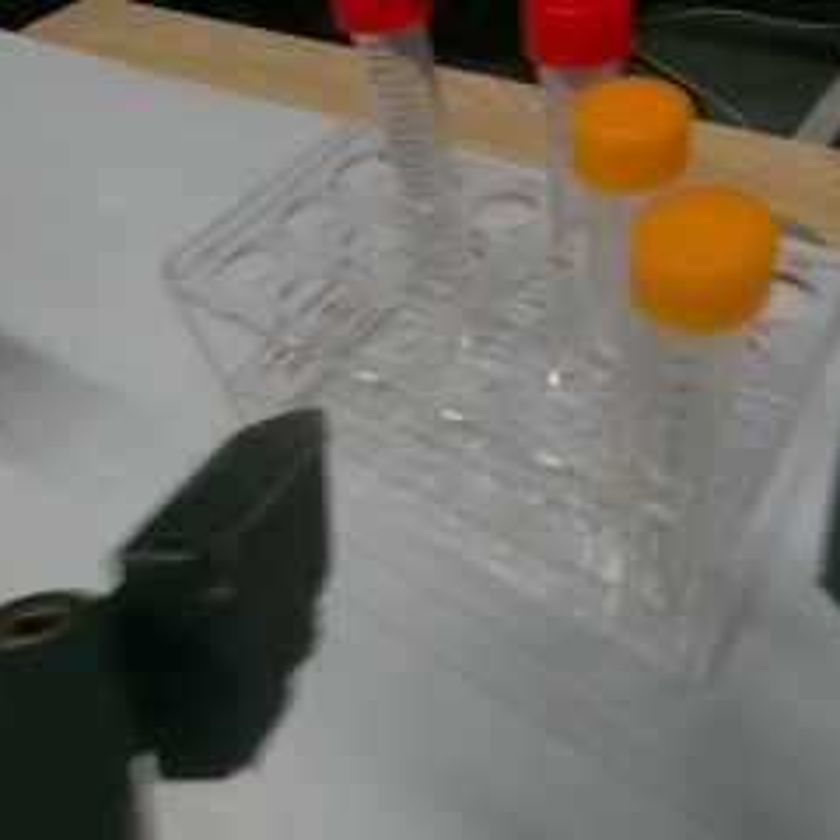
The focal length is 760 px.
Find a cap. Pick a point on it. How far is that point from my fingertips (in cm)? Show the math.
Where the fingertips would meet: pixel (563, 463), depth ~ 11.2 cm
Cap: pixel (701, 229), depth ~ 11.0 cm
Forward = object depth - fingertip depth = 11.0 - 11.2 = -0.2 cm
Right of the fingertips ~ 2.0 cm
Down from the fingertips ~ -3.4 cm
Straight-line distance = sqrt(forward**2 + right**2 + down**2) = sqrt((-0.2)**2 + 2.0**2 + (-3.4)**2) = 3.9 cm
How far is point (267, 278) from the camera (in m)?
0.19
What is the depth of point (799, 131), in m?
1.37
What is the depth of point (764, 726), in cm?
17.7
